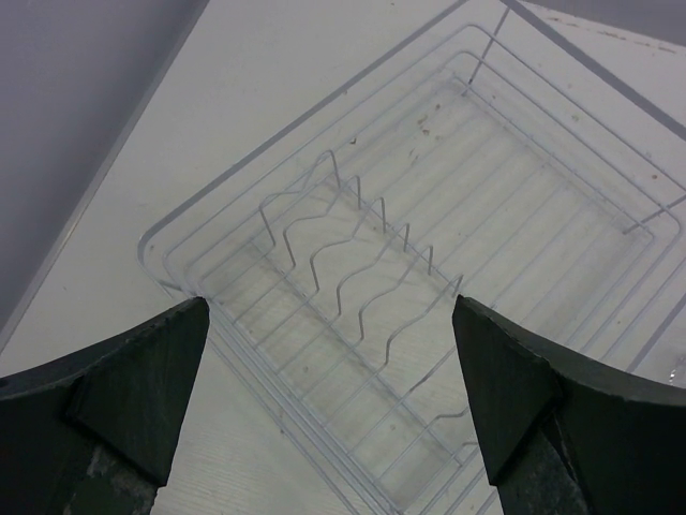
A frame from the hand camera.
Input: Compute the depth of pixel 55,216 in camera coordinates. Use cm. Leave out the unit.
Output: 43.1
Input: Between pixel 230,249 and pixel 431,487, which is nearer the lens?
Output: pixel 431,487
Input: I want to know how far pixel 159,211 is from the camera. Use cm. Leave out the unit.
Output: 42.6
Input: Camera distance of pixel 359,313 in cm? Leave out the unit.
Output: 39.7
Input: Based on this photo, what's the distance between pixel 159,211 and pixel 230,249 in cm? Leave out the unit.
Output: 8.7
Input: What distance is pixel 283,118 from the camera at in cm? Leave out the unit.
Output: 46.8
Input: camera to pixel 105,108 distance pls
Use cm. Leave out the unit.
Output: 45.9
